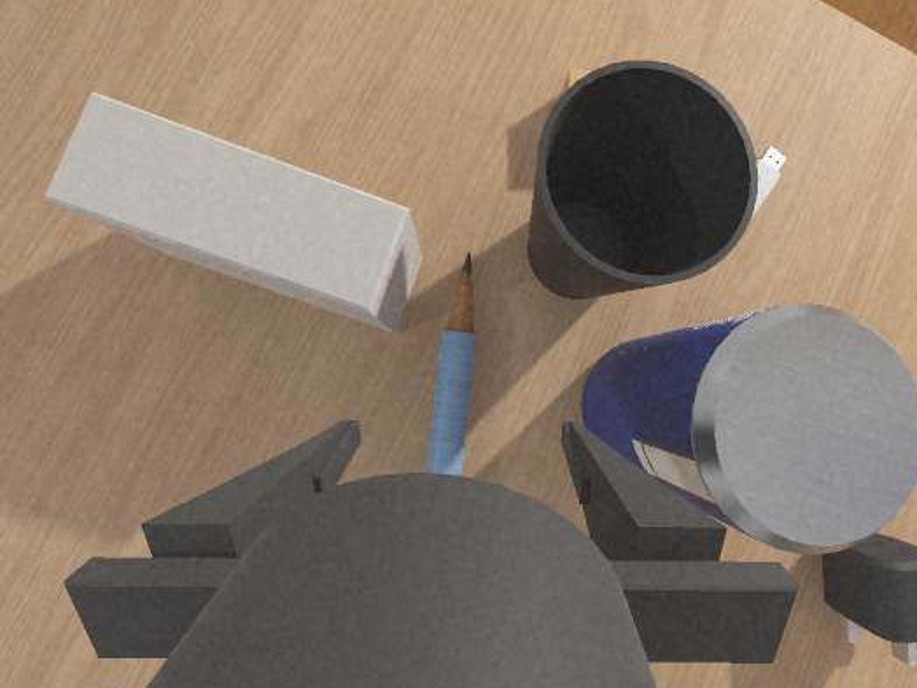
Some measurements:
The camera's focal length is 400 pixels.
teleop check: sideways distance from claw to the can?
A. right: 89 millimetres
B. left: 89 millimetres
A. right: 89 millimetres
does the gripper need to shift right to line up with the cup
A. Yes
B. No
A. Yes
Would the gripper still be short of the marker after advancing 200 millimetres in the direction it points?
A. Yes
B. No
B. No
